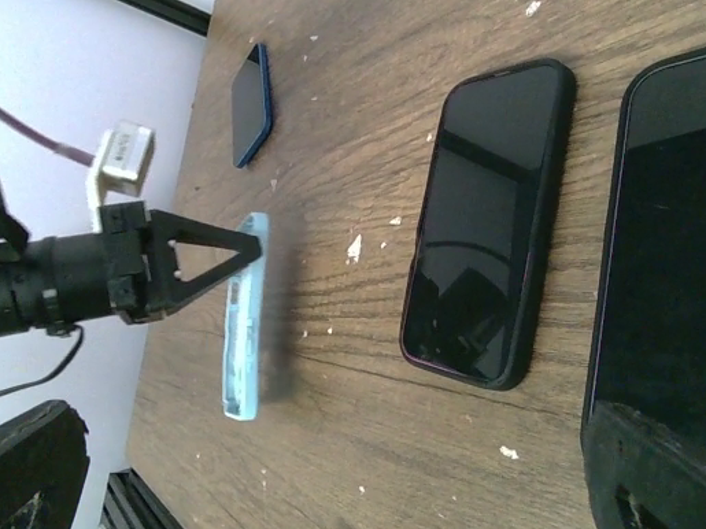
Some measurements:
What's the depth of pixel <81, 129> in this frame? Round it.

0.77 meters

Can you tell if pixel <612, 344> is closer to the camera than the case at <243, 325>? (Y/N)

Y

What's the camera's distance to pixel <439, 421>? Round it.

0.27 meters

